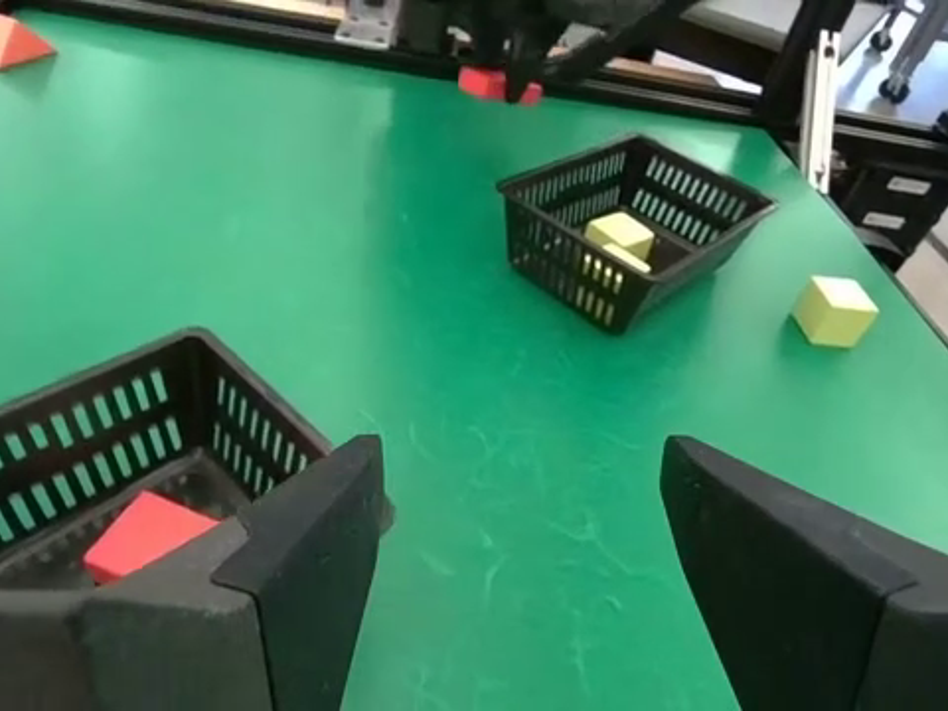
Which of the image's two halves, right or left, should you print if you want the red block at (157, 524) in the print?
left
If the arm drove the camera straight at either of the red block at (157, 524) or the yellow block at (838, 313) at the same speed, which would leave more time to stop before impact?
the yellow block
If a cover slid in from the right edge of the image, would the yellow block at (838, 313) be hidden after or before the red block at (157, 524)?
before
